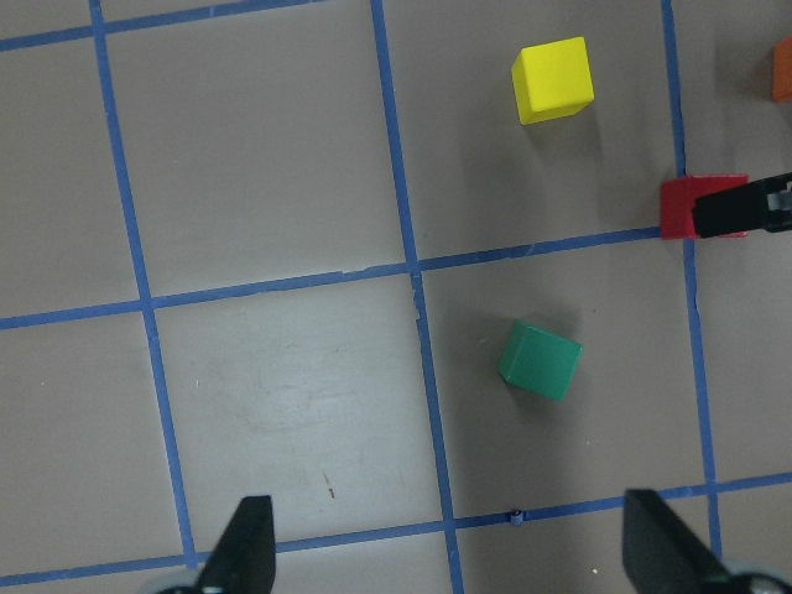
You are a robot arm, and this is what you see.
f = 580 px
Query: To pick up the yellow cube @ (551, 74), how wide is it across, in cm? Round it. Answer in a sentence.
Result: To grasp the yellow cube @ (551, 74), the gripper must open about 6 cm.
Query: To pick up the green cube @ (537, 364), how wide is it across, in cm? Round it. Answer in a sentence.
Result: To grasp the green cube @ (537, 364), the gripper must open about 6 cm.
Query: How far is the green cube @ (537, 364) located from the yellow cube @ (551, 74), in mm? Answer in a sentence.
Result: Going straight from the green cube @ (537, 364) to the yellow cube @ (551, 74) covers 225 mm.
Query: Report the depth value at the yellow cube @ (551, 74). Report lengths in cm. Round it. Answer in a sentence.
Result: From the viewpoint of this photo, the yellow cube @ (551, 74) is 44 cm away.
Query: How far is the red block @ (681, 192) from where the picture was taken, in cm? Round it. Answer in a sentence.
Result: From the lens, the red block @ (681, 192) is about 46 cm away.
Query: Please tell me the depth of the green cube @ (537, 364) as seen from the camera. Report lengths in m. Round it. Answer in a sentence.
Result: The green cube @ (537, 364) has a depth from the camera of 0.46 m.
